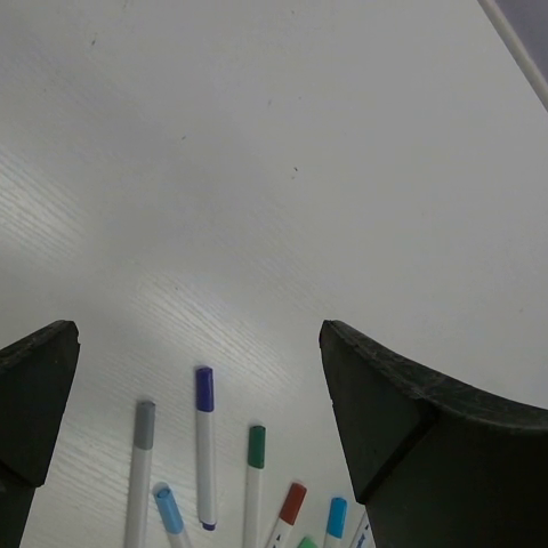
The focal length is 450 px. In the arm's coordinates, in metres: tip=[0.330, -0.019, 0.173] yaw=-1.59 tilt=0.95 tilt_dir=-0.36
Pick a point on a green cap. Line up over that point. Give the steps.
Green cap: at (256, 434)
Going straight down, the gripper lands at: (104, 303)
Gap right in the picture ≈ 0.115 m
Gap up in the picture ≈ -0.106 m
Picture right, in the arm's axes = (cos(yaw), sin(yaw)) = (cos(-1.59), sin(-1.59)) = (-0.019, -1.000)
Picture up, in the arm's axes = (-sin(yaw), cos(yaw)) = (1.000, -0.019)
Move = gap right × picture right + gap up × picture up = 0.115 × (-0.019, -1.000) + (-0.106) × (1.000, -0.019) = (-0.108, -0.113) m
New position = tip + move = (0.330, -0.019) + (-0.108, -0.113) = (0.222, -0.132) m
Distance to move = √((-0.108)² + (-0.113)²) = 0.156 m
Already lined up (within 0.02 m)? 0.156 ≥ 0.02, so no
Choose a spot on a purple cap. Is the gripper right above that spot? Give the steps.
Purple cap: at (203, 373)
Going straight down, the gripper lands at: (104, 303)
Gap right in the picture ≈ 0.070 m
Gap up in the picture ≈ -0.054 m
Picture right, in the arm's axes = (cos(yaw), sin(yaw)) = (cos(-1.59), sin(-1.59)) = (-0.019, -1.000)
Picture up, in the arm's axes = (-sin(yaw), cos(yaw)) = (1.000, -0.019)
Move = gap right × picture right + gap up × picture up = 0.070 × (-0.019, -1.000) + (-0.054) × (1.000, -0.019) = (-0.055, -0.069) m
New position = tip + move = (0.330, -0.019) + (-0.055, -0.069) = (0.275, -0.088) m
Distance to move = √((-0.055)² + (-0.069)²) = 0.088 m
Lined up (within 0.02 m)? 0.088 ≥ 0.02, so no
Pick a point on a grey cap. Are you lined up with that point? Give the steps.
Grey cap: at (145, 408)
Going straight down, the gripper lands at: (104, 303)
Gap right in the picture ≈ 0.026 m
Gap up in the picture ≈ -0.074 m
Picture right, in the arm's axes = (cos(yaw), sin(yaw)) = (cos(-1.59), sin(-1.59)) = (-0.019, -1.000)
Picture up, in the arm's axes = (-sin(yaw), cos(yaw)) = (1.000, -0.019)
Move = gap right × picture right + gap up × picture up = 0.026 × (-0.019, -1.000) + (-0.074) × (1.000, -0.019) = (-0.074, -0.025) m
New position = tip + move = (0.330, -0.019) + (-0.074, -0.025) = (0.256, -0.044) m
Distance to move = √((-0.074)² + (-0.025)²) = 0.078 m
Lined up (within 0.02 m)? 0.078 ≥ 0.02, so no
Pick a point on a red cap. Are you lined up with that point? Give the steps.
Red cap: at (295, 499)
Going straight down, the gripper lands at: (104, 303)
Gap right in the picture ≈ 0.151 m
Gap up in the picture ≈ -0.167 m
Picture right, in the arm's axes = (cos(yaw), sin(yaw)) = (cos(-1.59), sin(-1.59)) = (-0.019, -1.000)
Picture up, in the arm's axes = (-sin(yaw), cos(yaw)) = (1.000, -0.019)
Move = gap right × picture right + gap up × picture up = 0.151 × (-0.019, -1.000) + (-0.167) × (1.000, -0.019) = (-0.170, -0.148) m
New position = tip + move = (0.330, -0.019) + (-0.170, -0.148) = (0.160, -0.167) m
Distance to move = √((-0.170)² + (-0.148)²) = 0.225 m
Lined up (within 0.02 m)? 0.225 ≥ 0.02, so no
